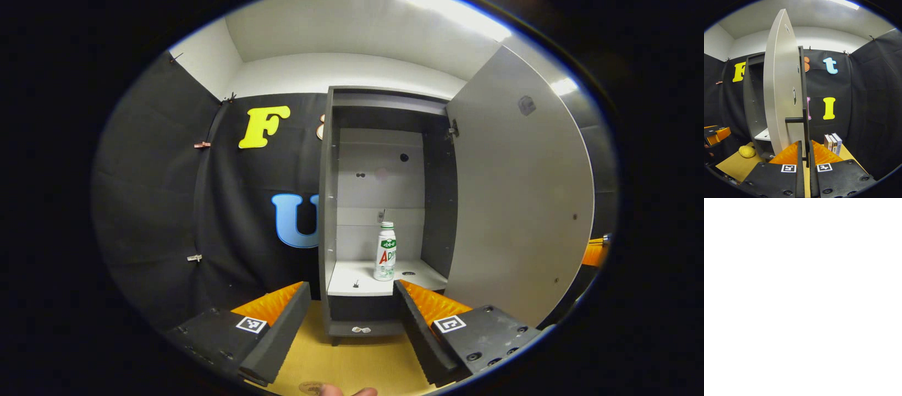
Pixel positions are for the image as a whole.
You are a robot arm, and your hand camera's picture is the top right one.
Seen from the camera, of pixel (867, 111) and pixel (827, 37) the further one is pixel (827, 37).
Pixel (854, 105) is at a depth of 1073 mm.
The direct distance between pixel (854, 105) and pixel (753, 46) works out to 1597 mm.
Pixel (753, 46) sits 799 mm from the camera.
